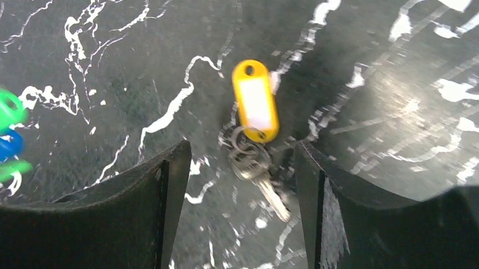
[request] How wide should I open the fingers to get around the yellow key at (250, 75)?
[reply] Around 0.9 in, I'd say.
